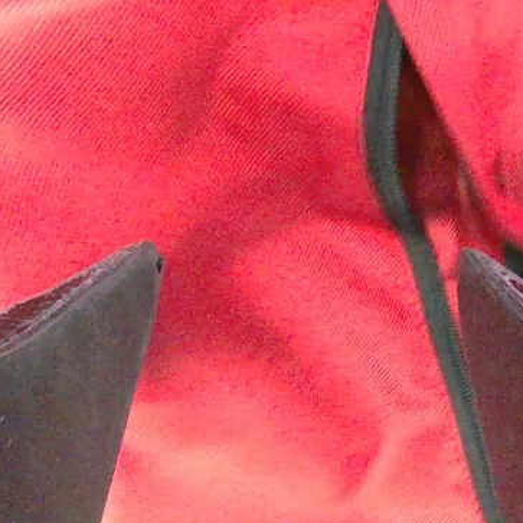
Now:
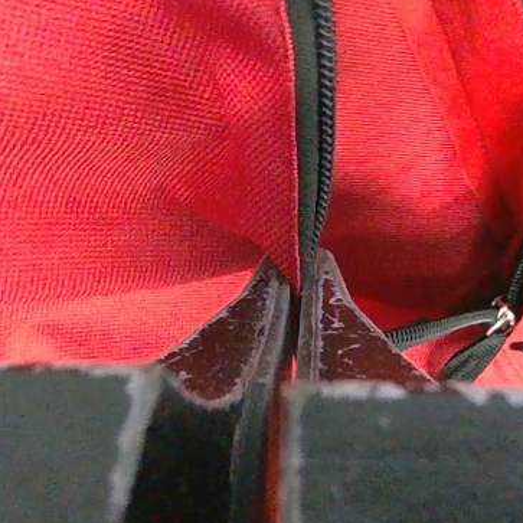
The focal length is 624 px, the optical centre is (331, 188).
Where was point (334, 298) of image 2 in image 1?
on the gripper
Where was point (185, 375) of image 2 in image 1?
on the gripper
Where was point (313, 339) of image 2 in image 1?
on the gripper
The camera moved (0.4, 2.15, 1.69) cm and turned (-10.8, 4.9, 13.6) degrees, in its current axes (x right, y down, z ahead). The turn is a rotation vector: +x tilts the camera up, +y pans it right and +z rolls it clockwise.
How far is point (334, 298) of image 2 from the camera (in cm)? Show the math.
Match in image 1: it moves with the camera, so can't triangulate
Depth by eye ≈ 10.7 cm
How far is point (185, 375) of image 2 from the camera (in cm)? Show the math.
Match in image 1: it moves with the camera, so can't triangulate
Depth by eye ≈ 7.5 cm
